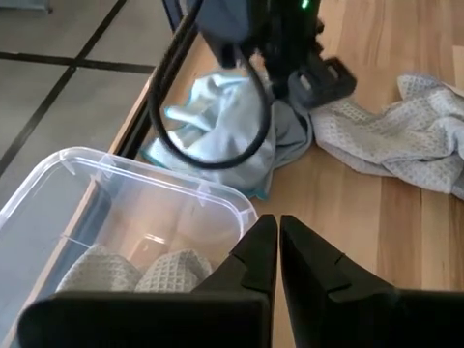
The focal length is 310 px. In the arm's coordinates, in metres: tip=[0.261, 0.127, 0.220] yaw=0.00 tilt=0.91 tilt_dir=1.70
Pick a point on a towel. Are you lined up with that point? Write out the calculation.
Towel: pixel (439, 141)
Where the gripper would land if it went straight down: (301, 320)
Gap right in the picture ≈ 0.162 m
Gap up in the picture ≈ 0.167 m
Picture right, in the arm's axes = (cos(yaw), sin(yaw)) = (cos(0.00), sin(0.00)) = (1.000, 0.000)
Picture up, in the arm's axes = (-sin(yaw), cos(yaw)) = (0.000, 1.000)
Move = gap right × picture right + gap up × picture up = 0.162 × (1.000, 0.000) + 0.167 × (0.000, 1.000) = (0.162, 0.167) m
Target = tip + move = (0.261, 0.127) + (0.162, 0.167) = (0.423, 0.294) m
Distance to move = √(0.162² + 0.167²) = 0.233 m
Lined up (within 0.02 m)? 0.233 ≥ 0.02, so no
